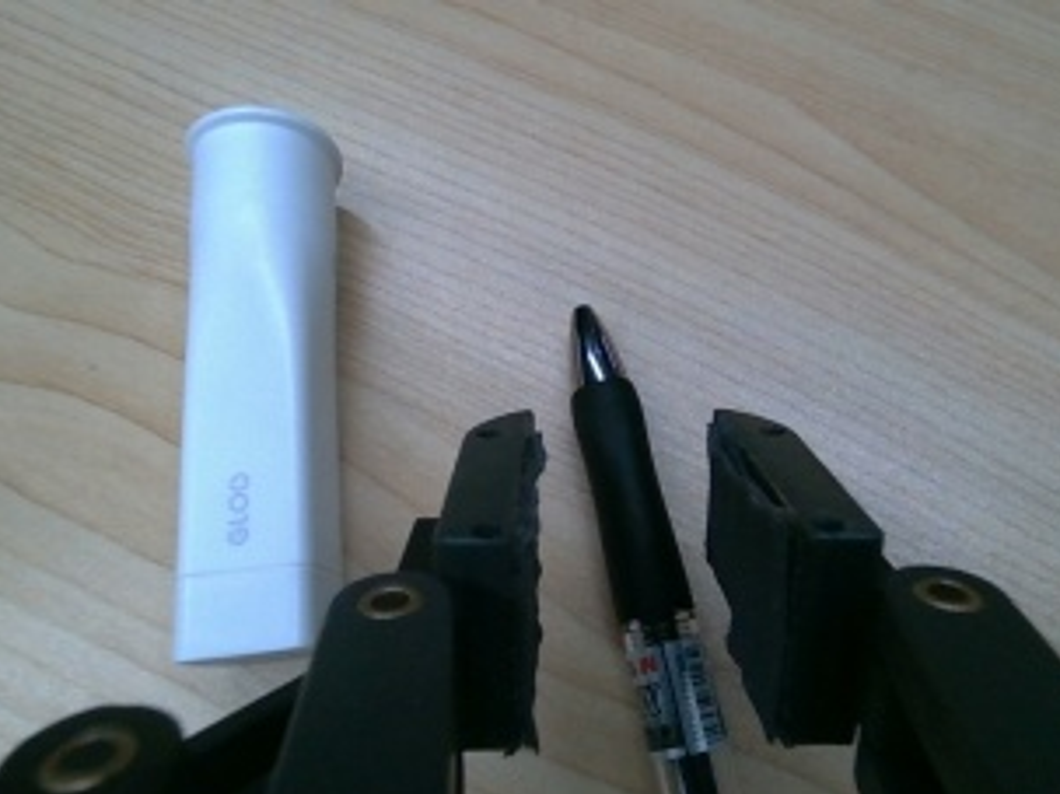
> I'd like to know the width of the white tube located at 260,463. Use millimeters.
22 mm
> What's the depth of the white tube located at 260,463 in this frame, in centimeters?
About 11.2 cm.
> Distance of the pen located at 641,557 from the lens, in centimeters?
I'd say 11.8 cm.
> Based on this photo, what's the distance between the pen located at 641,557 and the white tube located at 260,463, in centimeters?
Around 5.9 cm.
